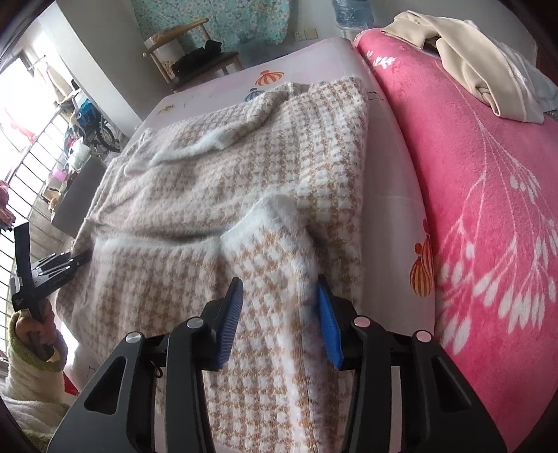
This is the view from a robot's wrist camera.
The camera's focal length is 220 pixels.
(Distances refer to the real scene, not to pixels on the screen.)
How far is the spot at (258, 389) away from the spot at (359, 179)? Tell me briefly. Roughly 6.4 inches.
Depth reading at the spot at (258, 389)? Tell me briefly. Roughly 4.5 inches.
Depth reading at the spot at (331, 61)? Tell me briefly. It's roughly 10.8 inches from the lens.
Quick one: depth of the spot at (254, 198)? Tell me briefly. Roughly 6.0 inches from the viewpoint.
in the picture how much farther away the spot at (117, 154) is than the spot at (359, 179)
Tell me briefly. Roughly 53.7 inches farther from the camera.
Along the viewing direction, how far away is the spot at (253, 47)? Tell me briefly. Close to 44.1 inches.
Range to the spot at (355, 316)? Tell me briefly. It's roughly 3.2 inches from the lens.
